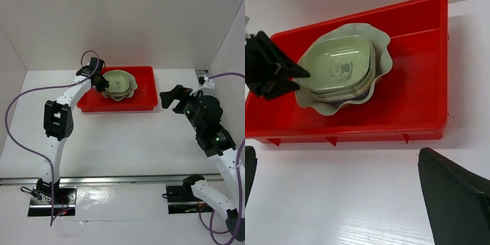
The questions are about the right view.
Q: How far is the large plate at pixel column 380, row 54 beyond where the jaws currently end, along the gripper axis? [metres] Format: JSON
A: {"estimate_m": 0.374}
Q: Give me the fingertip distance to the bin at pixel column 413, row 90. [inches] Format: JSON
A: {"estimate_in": 16.9}
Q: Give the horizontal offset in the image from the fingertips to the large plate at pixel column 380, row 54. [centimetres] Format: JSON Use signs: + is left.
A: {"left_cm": -7.0}
